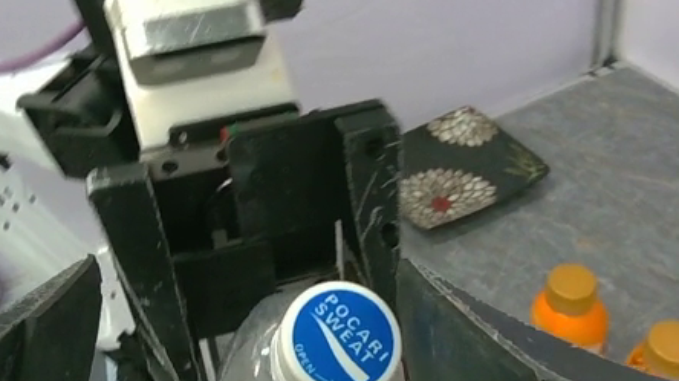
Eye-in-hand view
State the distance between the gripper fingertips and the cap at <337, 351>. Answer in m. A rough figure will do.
0.03 m
